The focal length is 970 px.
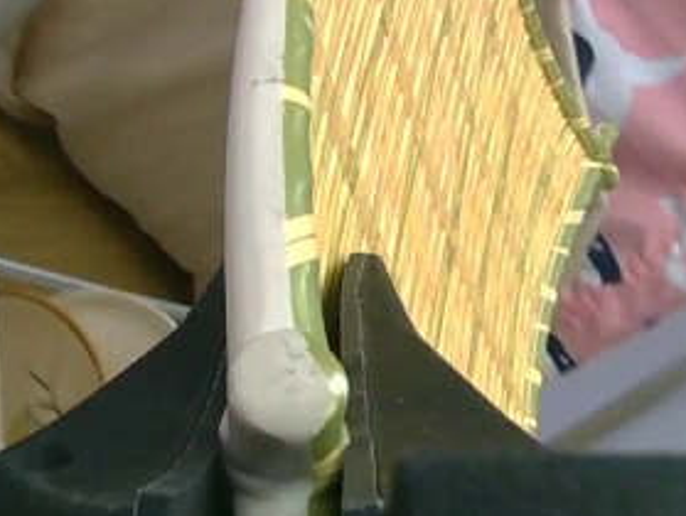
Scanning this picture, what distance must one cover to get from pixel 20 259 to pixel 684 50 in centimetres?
46.0

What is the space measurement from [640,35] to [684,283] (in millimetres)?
141

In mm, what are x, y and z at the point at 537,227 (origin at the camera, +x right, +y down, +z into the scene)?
(58, -10, 286)

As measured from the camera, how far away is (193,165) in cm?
64.5

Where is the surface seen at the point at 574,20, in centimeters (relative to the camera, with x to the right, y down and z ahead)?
(13.2, -13.6, 53.8)

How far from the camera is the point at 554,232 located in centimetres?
30.3

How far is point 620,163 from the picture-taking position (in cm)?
52.8

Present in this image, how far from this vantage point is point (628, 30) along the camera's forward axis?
0.535 metres

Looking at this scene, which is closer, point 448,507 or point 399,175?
point 448,507

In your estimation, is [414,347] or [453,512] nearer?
[453,512]

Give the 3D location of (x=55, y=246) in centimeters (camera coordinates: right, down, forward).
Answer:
(-21.1, -0.9, 71.1)

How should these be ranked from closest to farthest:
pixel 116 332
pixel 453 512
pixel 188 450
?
pixel 453 512 → pixel 188 450 → pixel 116 332

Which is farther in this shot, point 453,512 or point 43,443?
point 43,443

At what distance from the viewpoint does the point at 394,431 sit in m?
0.080

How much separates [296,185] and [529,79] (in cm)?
19.9

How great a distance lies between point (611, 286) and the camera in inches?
20.84

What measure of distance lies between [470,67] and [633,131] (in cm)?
31.7

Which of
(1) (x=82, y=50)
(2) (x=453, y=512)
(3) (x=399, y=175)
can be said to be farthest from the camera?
(1) (x=82, y=50)

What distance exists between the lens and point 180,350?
0.102 m

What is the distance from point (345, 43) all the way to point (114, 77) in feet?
1.634

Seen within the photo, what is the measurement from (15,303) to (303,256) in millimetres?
373

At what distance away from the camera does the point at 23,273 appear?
0.670m

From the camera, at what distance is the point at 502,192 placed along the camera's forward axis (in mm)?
258
